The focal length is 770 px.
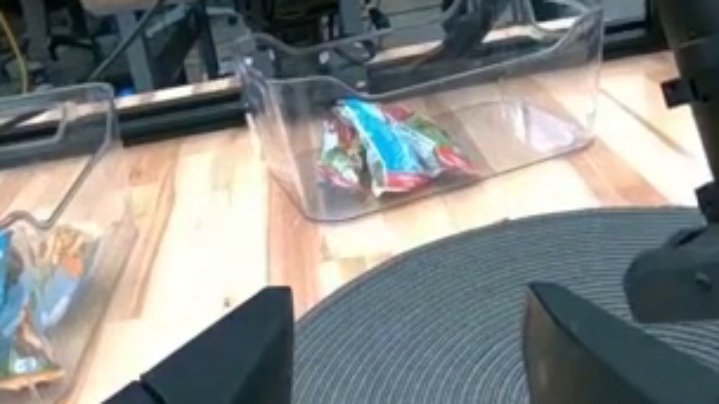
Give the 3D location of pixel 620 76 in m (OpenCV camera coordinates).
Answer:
(0.243, -0.117, 0.715)

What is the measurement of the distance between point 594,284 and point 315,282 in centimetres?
15.8

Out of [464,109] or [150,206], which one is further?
[150,206]

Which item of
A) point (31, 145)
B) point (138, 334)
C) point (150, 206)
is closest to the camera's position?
point (138, 334)

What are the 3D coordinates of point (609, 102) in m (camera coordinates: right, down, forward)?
(0.212, -0.085, 0.655)

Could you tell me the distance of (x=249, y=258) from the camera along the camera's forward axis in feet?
1.615

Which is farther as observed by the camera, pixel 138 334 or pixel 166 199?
pixel 166 199

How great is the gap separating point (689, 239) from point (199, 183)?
0.447 m

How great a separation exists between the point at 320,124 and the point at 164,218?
0.510 ft

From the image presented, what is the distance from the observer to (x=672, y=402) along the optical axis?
7.1 centimetres

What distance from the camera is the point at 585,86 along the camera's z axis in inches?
21.76

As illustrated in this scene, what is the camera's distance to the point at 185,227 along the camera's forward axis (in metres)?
0.546

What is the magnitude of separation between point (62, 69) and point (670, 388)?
11.286ft

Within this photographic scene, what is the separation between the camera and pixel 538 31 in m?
0.558

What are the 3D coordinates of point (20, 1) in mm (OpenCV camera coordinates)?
(-1487, -881, 3296)

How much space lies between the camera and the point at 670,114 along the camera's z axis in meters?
0.618

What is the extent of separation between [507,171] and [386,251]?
13.1cm

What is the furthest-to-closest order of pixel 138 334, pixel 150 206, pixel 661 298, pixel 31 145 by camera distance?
pixel 31 145 → pixel 150 206 → pixel 138 334 → pixel 661 298

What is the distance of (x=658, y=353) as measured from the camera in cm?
8.3

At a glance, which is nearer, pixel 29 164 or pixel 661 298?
pixel 661 298

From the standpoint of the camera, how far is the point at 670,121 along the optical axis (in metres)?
0.602

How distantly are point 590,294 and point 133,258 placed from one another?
0.295m

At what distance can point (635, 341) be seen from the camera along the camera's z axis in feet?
0.282
